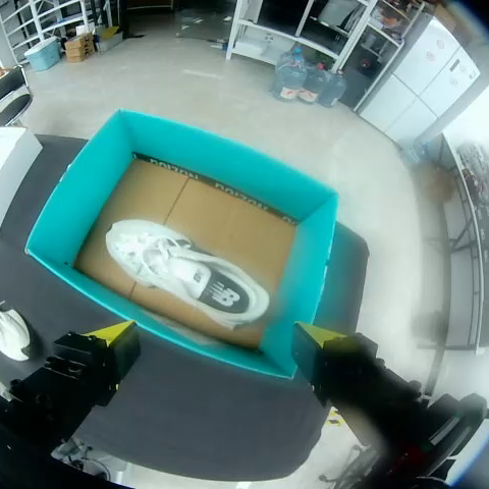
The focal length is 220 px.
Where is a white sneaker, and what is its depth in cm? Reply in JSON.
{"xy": [160, 259], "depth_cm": 30.8}
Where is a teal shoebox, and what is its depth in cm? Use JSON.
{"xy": [217, 158], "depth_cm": 34.9}
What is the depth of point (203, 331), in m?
0.359
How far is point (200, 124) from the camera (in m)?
1.435
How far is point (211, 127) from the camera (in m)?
1.438
